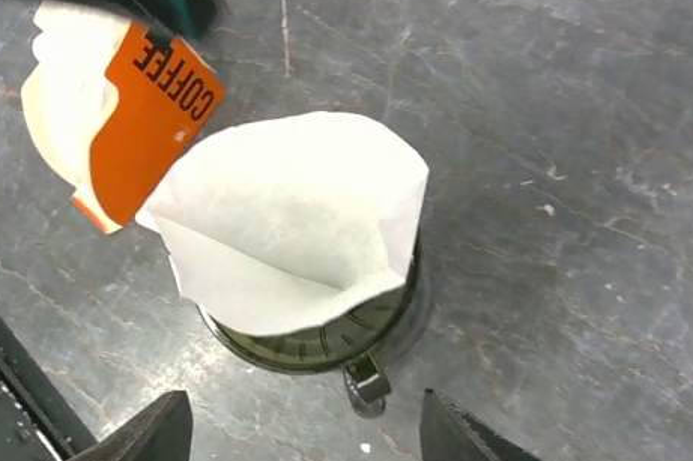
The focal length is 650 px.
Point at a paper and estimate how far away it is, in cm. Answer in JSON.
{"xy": [281, 207], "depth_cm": 26.6}
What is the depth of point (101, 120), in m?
0.400
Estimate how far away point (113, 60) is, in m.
0.373
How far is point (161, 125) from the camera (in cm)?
44.7
